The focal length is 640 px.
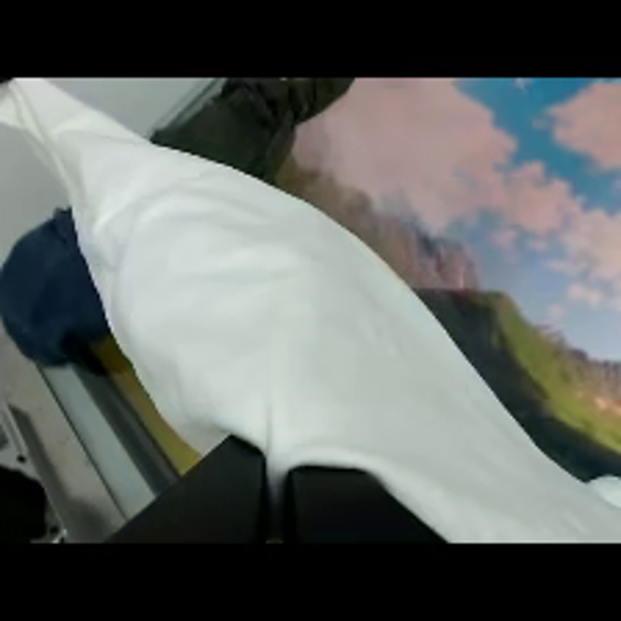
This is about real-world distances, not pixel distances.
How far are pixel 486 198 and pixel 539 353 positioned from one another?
210 mm

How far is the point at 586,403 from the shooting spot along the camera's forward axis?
533 mm

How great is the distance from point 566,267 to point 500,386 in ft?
0.455

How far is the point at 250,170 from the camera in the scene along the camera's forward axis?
2.918ft

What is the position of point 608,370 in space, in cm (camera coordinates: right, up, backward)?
(28.7, -2.1, -53.9)

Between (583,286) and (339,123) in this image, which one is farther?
(339,123)

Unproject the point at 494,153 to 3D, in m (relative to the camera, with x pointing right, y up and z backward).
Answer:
(0.257, 0.218, -0.726)

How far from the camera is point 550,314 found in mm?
591

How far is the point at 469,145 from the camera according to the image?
0.751 meters

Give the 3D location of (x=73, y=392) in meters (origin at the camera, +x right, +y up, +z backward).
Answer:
(-0.265, -0.064, -0.859)

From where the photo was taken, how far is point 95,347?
88.7cm

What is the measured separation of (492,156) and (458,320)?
221 mm

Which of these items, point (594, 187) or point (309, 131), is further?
point (309, 131)

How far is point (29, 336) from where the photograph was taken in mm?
870

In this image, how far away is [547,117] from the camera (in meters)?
0.714

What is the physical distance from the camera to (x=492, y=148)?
73.1 centimetres

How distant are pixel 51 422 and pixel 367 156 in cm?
54.5

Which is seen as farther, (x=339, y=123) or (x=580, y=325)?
(x=339, y=123)

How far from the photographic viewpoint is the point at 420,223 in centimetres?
72.8

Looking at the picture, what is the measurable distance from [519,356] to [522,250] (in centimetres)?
12.3

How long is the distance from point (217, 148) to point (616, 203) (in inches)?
20.86
